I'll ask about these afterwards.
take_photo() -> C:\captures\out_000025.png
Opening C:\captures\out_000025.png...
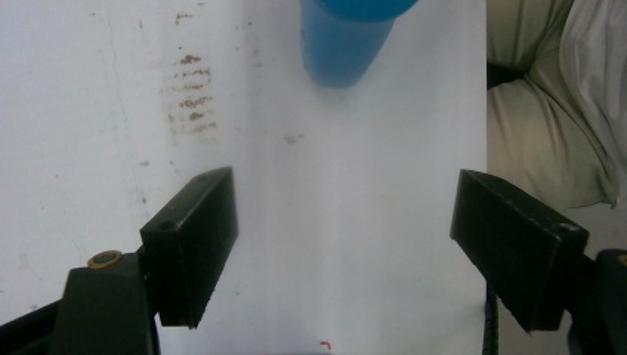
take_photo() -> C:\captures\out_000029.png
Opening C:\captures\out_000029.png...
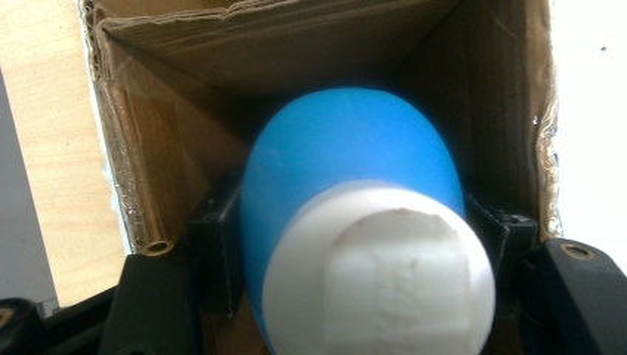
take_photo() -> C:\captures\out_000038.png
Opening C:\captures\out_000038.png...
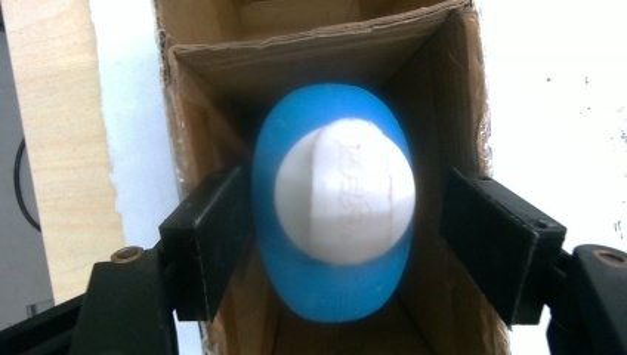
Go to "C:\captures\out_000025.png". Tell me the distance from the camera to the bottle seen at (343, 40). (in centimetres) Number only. 12.6
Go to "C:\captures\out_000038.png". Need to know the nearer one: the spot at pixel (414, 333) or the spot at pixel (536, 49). spot at pixel (414, 333)
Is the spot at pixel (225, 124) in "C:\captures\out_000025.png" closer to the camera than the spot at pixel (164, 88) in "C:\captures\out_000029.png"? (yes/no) no
